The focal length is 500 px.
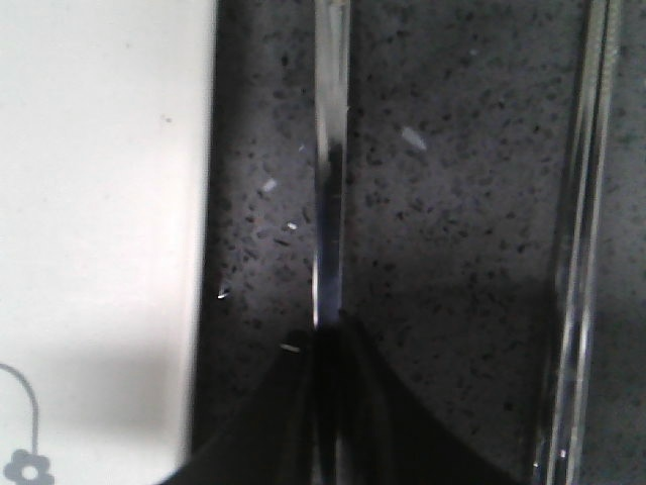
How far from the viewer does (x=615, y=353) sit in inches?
5.20

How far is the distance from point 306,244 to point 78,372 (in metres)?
0.064

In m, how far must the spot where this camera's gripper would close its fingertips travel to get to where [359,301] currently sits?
0.019

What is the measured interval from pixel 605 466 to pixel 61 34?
176 mm

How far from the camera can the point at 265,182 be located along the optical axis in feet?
0.405

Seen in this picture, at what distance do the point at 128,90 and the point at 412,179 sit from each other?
0.072 metres

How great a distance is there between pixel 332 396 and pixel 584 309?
7.0 centimetres

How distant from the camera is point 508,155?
127 millimetres

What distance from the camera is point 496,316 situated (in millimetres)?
130

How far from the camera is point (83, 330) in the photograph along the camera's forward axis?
0.122m

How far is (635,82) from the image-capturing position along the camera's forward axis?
0.128 m

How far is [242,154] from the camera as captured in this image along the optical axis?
12.3 cm

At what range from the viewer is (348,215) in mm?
126

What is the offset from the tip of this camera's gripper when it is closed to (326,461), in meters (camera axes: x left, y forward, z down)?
(0.001, 0.004, 0.024)

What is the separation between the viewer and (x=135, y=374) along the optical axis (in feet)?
0.404

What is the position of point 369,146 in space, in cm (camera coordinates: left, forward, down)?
(-1.3, 12.5, -2.1)

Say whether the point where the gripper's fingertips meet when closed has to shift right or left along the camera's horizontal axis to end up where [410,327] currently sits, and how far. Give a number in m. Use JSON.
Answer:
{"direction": "right", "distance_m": 0.020}

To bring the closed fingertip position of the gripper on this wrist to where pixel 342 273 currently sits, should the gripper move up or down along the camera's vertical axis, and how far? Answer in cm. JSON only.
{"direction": "up", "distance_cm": 2.1}

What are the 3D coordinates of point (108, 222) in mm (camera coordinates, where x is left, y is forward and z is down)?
(51, 120, -2)

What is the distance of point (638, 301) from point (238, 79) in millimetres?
118

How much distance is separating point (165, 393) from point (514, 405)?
3.53 inches

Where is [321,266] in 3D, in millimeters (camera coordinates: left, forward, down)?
(0, 125, 9)
